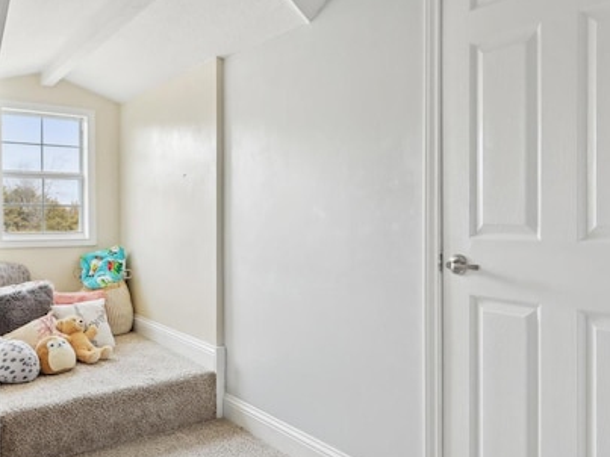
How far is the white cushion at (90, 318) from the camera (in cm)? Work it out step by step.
Edges: (53, 305), (115, 346)
Actual size ≈ 45.5 cm
Apparent size = √((115 − 53)² + (346 − 305)²) = 74 px
Focal length ≈ 550 px
Depth = focal length × actual size ÷ apparent size = 550 × 45.5 ÷ 74 = 338.2 cm
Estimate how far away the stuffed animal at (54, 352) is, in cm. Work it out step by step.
Edges: (37, 355), (76, 355)
Actual size ≈ 21.2 cm
Apparent size = 76 − 37 = 39 px
Depth = focal length × actual size ÷ apparent size = 550 × 21.2 ÷ 39 = 299.0 cm
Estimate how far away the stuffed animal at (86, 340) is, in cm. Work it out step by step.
Edges: (69, 316), (98, 362)
Actual size ≈ 31.8 cm
Apparent size = √((98 − 69)² + (362 − 316)²) = 54 px
Depth = focal length × actual size ÷ apparent size = 550 × 31.8 ÷ 54 = 323.9 cm
